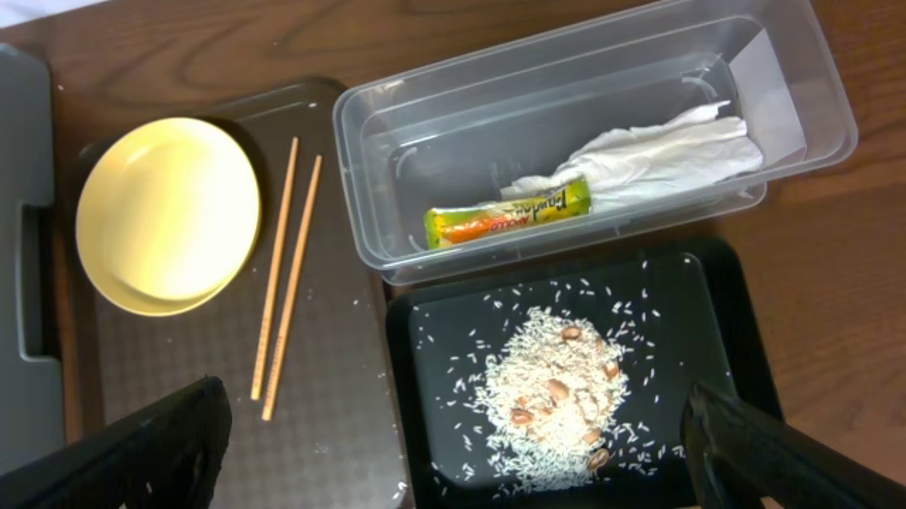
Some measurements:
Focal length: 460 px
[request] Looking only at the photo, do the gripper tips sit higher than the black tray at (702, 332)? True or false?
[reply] False
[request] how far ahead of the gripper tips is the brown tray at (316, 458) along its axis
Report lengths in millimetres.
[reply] 208
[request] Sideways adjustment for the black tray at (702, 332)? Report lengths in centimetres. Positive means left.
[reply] -19.9
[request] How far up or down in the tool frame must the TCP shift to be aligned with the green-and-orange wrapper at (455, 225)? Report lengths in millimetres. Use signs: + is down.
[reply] 63
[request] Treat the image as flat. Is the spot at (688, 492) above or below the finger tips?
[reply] Below
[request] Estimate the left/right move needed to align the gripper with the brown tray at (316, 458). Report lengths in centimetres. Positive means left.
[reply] 11.4
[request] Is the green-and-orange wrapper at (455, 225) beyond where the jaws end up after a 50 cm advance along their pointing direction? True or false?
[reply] False
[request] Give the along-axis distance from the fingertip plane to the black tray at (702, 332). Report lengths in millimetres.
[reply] 232
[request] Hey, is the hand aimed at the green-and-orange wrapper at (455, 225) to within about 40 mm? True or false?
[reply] False
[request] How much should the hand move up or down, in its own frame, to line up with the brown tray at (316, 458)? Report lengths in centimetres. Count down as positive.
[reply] 25.0
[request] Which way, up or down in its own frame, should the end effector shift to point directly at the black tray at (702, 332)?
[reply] down
